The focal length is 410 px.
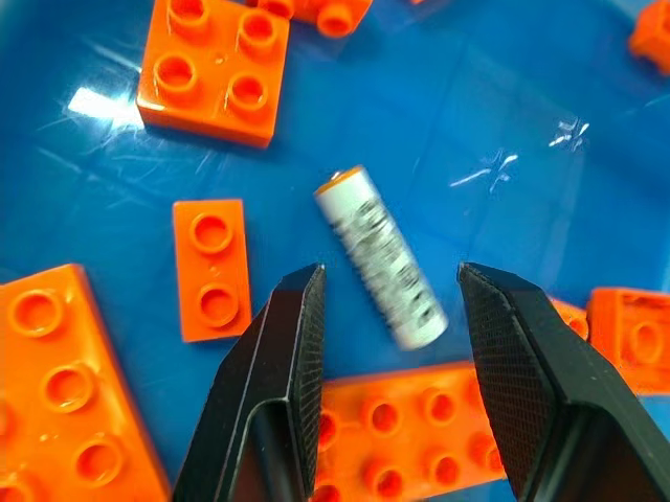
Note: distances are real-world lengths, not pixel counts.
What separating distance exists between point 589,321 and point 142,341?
0.142 metres

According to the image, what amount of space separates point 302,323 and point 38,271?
0.210 feet

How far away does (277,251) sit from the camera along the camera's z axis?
112 mm

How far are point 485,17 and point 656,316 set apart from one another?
0.119 metres

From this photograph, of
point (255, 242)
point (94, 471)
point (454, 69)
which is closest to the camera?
point (94, 471)

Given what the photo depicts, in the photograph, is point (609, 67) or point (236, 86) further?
point (609, 67)

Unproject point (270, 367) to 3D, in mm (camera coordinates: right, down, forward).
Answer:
(-9, 19, 66)

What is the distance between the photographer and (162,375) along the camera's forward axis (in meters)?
0.098

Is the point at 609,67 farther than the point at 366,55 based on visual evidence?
Yes

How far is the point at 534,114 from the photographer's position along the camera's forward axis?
0.494 ft

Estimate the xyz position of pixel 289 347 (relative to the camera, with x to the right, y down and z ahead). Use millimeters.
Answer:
(-7, 16, 69)

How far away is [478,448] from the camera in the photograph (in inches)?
4.52

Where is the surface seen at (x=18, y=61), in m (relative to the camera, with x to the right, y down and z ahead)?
(-0.073, -0.045, 0.096)

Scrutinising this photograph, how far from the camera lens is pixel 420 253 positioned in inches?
5.05

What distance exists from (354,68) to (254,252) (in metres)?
0.065

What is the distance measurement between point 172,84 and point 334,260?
0.061m

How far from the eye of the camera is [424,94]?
0.444ft

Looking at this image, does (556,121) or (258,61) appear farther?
(556,121)

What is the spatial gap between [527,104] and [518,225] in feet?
0.150

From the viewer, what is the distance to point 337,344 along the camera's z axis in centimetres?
11.4

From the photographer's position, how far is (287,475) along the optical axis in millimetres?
66

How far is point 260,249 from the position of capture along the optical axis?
0.363ft

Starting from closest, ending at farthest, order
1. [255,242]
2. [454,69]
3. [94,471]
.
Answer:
[94,471] → [255,242] → [454,69]
